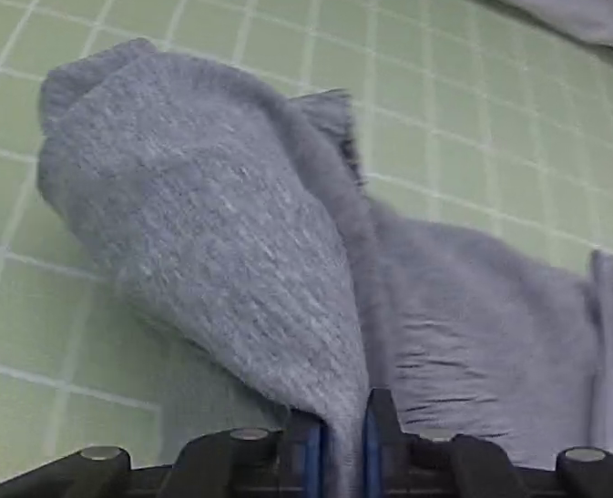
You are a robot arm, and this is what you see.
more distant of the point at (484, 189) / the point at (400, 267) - The point at (484, 189).
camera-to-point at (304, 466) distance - 106 mm.
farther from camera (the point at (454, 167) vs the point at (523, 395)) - The point at (454, 167).
